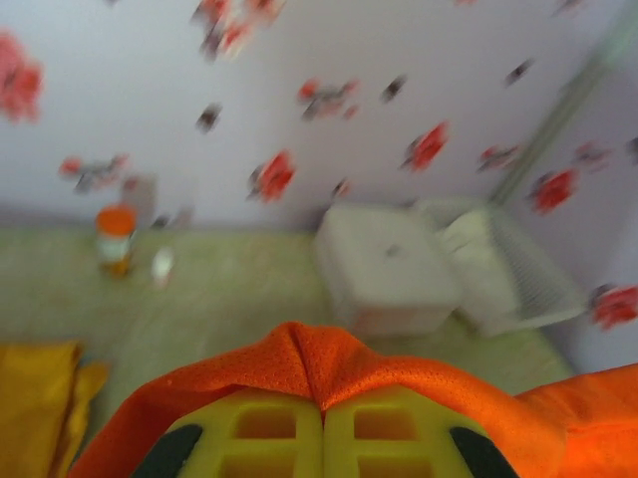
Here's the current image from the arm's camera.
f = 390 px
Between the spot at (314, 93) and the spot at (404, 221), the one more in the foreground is the spot at (314, 93).
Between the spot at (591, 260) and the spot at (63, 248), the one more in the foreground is the spot at (63, 248).
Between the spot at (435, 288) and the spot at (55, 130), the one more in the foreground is the spot at (55, 130).
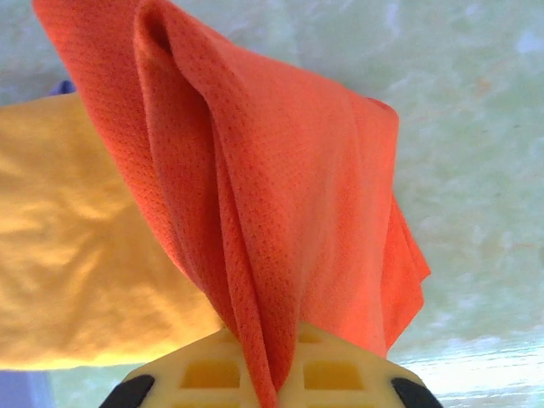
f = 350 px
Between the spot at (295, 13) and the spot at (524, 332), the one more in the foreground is the spot at (524, 332).
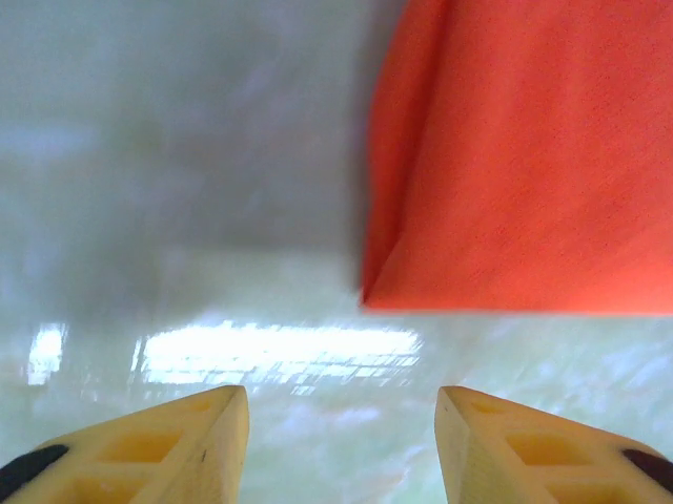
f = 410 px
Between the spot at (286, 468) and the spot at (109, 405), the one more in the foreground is the spot at (109, 405).
